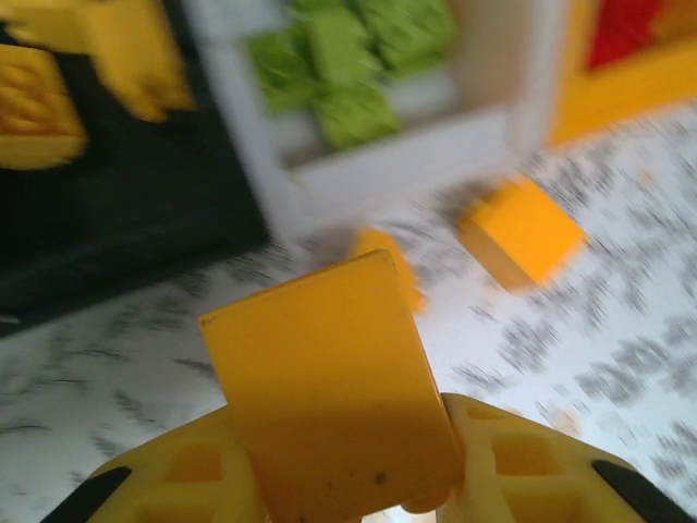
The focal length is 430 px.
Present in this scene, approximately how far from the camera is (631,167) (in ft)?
0.714

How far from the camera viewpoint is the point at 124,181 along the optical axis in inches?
7.86

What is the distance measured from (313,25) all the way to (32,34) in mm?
130

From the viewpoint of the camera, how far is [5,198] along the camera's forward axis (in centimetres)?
18.5

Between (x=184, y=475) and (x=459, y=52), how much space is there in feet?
0.697

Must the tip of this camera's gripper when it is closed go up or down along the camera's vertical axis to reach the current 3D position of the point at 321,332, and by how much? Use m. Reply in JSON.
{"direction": "up", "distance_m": 0.023}

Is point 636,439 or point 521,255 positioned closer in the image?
point 521,255

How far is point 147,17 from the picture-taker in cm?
17.9

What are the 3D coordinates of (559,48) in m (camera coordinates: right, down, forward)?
(0.075, -0.077, 0.151)

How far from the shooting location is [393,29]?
0.187 metres

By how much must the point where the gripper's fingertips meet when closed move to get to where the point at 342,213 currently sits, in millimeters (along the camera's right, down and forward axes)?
(-6, -54, 73)

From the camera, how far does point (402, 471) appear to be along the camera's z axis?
0.226ft

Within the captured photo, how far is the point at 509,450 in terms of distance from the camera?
71 mm

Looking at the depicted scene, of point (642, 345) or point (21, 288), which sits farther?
point (642, 345)

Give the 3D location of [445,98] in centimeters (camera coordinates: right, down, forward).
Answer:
(4.8, -8.3, 21.5)

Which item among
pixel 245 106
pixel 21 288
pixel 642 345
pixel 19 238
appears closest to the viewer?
pixel 245 106

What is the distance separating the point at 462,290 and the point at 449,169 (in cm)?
6.1

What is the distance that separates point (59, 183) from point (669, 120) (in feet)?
1.016

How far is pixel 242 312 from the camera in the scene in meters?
0.068

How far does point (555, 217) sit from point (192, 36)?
0.502 ft

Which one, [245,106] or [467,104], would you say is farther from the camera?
[467,104]

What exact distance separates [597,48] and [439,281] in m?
0.126

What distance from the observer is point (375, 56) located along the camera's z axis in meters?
0.192

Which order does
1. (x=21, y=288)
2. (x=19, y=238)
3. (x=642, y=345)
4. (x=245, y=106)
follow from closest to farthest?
1. (x=245, y=106)
2. (x=21, y=288)
3. (x=19, y=238)
4. (x=642, y=345)

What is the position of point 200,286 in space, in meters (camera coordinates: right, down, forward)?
(-0.071, 0.011, 0.198)

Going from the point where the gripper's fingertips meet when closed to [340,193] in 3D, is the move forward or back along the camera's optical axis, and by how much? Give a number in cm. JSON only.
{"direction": "forward", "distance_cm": 6.9}

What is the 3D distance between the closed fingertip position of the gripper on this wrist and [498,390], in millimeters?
126
